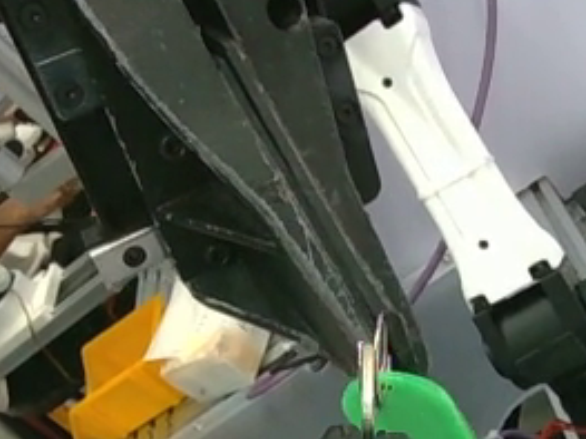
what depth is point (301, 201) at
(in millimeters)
about 177 millimeters
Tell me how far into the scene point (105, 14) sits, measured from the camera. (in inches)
about 7.0 inches
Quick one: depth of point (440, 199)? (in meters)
about 0.567 meters
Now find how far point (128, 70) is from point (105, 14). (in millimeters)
about 11 millimeters
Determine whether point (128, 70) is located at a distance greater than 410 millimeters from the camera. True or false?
false
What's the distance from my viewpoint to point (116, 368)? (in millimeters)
about 1119 millimeters
